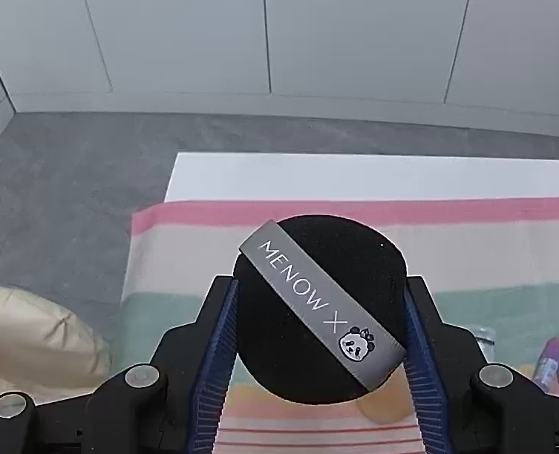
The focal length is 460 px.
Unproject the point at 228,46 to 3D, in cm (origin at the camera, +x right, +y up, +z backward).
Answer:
(-13.2, 44.4, -106.5)

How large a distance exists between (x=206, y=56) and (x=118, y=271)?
0.571 metres

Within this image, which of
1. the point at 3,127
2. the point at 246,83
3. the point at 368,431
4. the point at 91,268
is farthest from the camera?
the point at 3,127

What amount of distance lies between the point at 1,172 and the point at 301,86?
3.025 ft

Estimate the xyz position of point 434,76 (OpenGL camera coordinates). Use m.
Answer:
(0.390, 0.375, -1.060)

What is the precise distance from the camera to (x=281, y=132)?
120.4 centimetres

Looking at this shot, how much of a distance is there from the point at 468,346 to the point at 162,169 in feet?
3.706

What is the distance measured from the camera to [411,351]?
0.100m

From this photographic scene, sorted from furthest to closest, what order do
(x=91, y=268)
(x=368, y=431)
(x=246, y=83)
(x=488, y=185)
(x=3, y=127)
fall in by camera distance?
1. (x=3, y=127)
2. (x=246, y=83)
3. (x=91, y=268)
4. (x=488, y=185)
5. (x=368, y=431)

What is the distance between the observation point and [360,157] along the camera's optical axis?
52.7 cm

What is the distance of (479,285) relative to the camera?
422 mm

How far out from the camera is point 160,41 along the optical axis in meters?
1.070

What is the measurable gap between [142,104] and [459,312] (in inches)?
43.90

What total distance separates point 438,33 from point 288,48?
366 millimetres

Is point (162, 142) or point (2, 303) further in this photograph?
point (162, 142)

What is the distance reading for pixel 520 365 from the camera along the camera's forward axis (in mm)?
369

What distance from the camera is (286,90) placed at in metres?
1.161

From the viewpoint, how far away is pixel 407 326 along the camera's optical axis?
10.5 cm

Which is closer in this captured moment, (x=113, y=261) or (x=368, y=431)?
(x=368, y=431)

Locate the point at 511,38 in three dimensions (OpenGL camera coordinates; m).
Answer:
(0.558, 0.444, -0.928)

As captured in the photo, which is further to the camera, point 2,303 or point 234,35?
point 234,35

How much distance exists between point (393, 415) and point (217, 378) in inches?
12.21

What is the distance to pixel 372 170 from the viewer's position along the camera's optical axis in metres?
0.516
